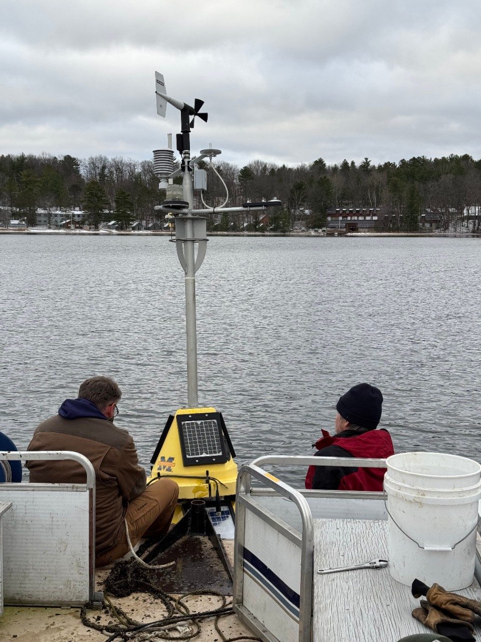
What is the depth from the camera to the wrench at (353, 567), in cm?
267.6
